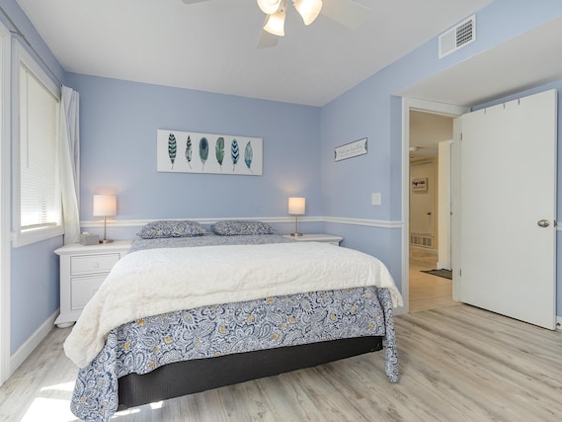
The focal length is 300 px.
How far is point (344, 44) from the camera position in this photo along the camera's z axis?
2524 millimetres

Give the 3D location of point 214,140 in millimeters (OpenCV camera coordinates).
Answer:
(-799, -841, 3516)

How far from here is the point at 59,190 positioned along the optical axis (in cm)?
275

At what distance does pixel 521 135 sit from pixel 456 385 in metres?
2.28

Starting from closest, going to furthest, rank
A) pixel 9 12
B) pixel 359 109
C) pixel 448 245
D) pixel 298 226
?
pixel 9 12 → pixel 359 109 → pixel 298 226 → pixel 448 245

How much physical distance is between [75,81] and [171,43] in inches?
51.3

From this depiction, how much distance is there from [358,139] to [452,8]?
146 cm

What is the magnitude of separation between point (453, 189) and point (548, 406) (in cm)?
231

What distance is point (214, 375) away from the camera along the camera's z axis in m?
1.44

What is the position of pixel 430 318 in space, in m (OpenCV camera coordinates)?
(1.41, 1.02, 2.86)

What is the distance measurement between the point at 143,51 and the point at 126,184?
53.2 inches

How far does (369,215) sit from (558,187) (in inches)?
61.9

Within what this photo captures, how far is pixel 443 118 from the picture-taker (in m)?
4.14

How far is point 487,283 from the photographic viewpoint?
3.06m

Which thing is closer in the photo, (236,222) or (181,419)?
(181,419)

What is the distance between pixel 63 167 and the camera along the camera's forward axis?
274 centimetres

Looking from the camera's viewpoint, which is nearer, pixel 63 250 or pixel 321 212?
pixel 63 250

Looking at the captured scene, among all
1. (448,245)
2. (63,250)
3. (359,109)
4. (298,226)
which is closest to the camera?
(63,250)

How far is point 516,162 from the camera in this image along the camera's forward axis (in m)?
2.82

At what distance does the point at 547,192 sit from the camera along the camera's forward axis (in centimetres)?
260

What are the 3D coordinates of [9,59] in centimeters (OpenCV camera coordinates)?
(-172, -96, 180)

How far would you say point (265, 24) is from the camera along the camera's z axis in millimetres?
1695
